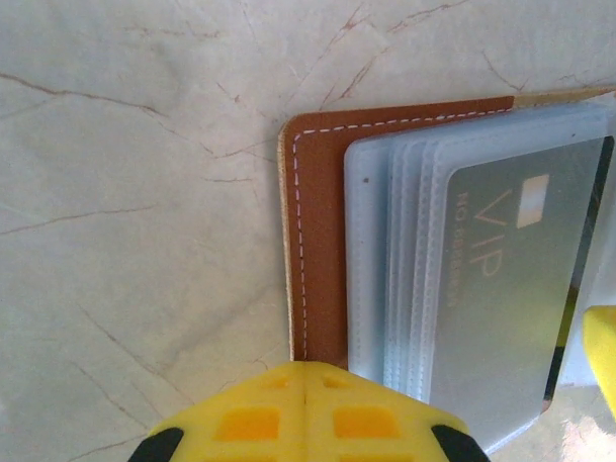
1. Is the spot at <536, 236> more in the foreground than the spot at <230, 150>? Return a boolean.
false
2. Estimate, in the real 3D scene, the distance from the spot at <230, 150> to the spot at <11, 314>. I need it in cm. No need to be exact.
I get 5 cm.
3. what is distance between the spot at <536, 236> and the spot at <376, 185>
I need it in cm. No need to be exact.
The distance is about 5 cm.
